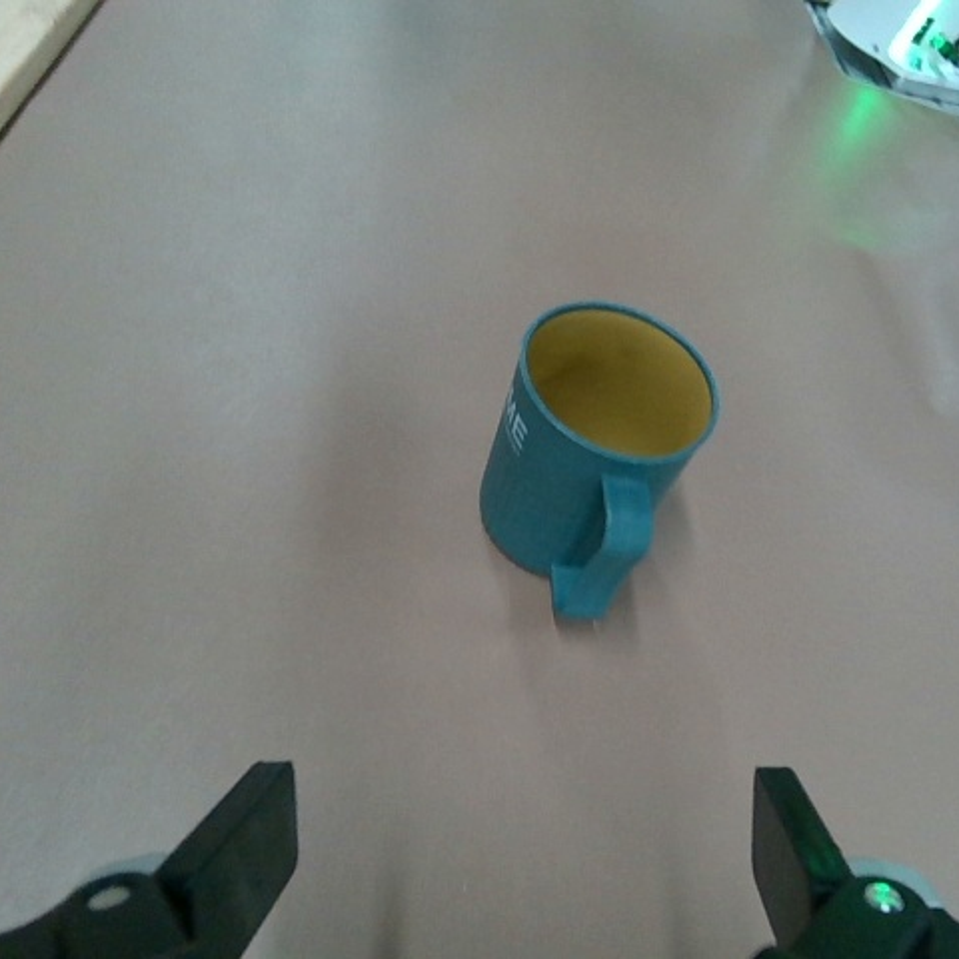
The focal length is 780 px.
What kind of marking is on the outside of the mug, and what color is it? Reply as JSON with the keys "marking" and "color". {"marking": "printed lettering", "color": "white"}
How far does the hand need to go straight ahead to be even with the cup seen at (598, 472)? 10.9 cm.
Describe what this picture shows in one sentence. A blue mug with a yellow inside and white lettering stands on a plain grayish-beige surface, with two dark gripper fingers at the bottom and a device glowing green in the top right corner.
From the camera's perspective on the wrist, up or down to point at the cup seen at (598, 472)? Up.
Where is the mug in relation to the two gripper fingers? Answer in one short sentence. The mug is on the flat surface ahead of the two gripper fingers, standing beyond the gap between them.
